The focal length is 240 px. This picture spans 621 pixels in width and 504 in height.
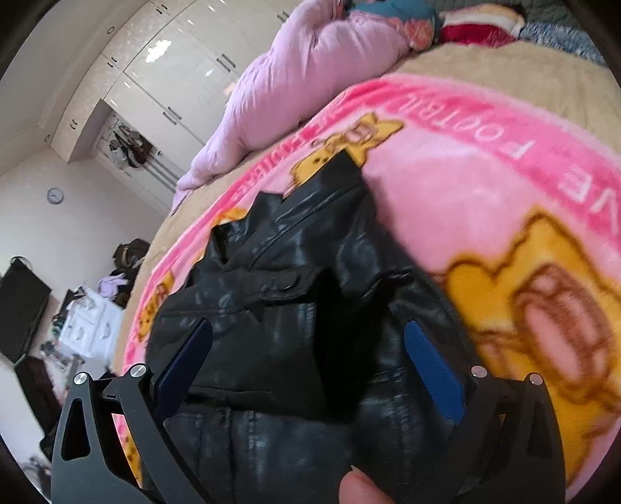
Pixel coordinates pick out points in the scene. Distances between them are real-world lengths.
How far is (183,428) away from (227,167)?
36.94 inches

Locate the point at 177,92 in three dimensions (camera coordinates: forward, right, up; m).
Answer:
(1.768, -1.359, 1.691)

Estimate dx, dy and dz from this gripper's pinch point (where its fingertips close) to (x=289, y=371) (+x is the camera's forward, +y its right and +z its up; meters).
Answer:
(0.009, -0.013, -0.038)

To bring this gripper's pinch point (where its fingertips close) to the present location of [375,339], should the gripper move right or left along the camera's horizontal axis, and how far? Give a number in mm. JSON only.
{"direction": "right", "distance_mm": 45}

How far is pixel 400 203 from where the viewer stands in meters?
0.220

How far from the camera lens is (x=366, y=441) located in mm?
105

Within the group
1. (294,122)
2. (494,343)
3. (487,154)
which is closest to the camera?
(494,343)

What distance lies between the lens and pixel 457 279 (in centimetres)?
14.5

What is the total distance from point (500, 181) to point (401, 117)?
22.0cm

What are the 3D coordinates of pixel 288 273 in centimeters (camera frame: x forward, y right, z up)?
(17.0, -1.4, -1.3)

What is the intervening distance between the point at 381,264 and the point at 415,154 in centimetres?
16.3

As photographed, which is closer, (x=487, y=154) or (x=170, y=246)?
(x=487, y=154)

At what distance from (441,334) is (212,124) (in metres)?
2.695

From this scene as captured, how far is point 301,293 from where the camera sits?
150mm

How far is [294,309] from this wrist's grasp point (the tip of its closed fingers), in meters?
0.023

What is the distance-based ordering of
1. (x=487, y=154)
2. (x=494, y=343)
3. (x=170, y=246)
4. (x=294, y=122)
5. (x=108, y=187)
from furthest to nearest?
(x=108, y=187) > (x=170, y=246) > (x=294, y=122) > (x=487, y=154) > (x=494, y=343)

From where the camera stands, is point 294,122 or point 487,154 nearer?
point 487,154

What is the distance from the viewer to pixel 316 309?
5.67 inches

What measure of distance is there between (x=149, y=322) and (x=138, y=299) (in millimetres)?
392

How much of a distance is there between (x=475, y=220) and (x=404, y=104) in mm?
288

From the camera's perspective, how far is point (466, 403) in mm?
50

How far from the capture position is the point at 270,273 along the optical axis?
184 millimetres

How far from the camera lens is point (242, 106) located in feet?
2.040

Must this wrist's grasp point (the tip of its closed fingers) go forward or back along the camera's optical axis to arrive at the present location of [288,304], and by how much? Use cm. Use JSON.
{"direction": "forward", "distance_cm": 2.5}

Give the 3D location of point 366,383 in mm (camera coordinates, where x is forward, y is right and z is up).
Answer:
(136, 38, -84)

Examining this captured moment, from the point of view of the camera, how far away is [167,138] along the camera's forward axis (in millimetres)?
2044
